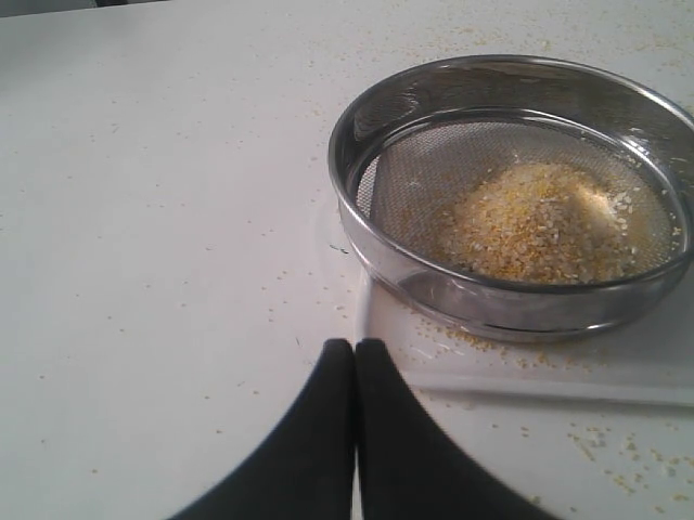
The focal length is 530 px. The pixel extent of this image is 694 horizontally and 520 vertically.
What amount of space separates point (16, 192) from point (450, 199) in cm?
32.6

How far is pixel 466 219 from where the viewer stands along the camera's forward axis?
1.005 feet

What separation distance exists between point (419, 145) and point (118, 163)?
23.7 cm

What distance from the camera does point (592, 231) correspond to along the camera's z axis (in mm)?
287

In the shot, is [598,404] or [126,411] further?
[126,411]

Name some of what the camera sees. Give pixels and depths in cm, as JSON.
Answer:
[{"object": "sieve", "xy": [369, 232], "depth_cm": 26.0}, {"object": "tray", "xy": [521, 363], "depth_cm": 26.0}]

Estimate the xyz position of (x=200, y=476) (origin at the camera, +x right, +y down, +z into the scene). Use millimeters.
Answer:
(-64, 106, 237)

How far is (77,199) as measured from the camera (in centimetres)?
39.7

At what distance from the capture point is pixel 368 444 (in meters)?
0.078

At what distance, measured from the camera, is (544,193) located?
11.56 inches

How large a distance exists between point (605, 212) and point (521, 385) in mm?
121

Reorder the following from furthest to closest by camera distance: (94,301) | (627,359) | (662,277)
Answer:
(94,301) → (627,359) → (662,277)

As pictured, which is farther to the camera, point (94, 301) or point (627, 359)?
point (94, 301)

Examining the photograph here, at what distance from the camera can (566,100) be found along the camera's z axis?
1.194 feet

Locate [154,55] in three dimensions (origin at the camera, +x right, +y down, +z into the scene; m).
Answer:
(-0.201, -0.190, 0.568)

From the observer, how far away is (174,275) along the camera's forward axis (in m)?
0.329

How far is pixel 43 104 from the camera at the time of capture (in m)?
0.512

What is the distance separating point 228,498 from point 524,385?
215mm
